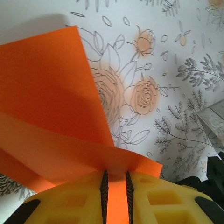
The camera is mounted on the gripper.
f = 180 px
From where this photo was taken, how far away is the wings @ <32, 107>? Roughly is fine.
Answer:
It's 9 cm away.
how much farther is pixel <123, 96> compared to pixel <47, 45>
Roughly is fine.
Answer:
4 cm, approximately.
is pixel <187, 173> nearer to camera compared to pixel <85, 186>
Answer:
no
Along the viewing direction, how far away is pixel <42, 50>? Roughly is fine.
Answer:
Roughly 9 cm.
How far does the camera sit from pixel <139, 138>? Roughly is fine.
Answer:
Approximately 14 cm.
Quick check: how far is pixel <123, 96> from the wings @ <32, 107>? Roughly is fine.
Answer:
Around 6 cm.
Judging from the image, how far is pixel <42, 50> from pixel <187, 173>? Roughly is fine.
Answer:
About 18 cm, straight-line.
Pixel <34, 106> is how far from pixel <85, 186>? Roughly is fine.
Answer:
Close to 5 cm.
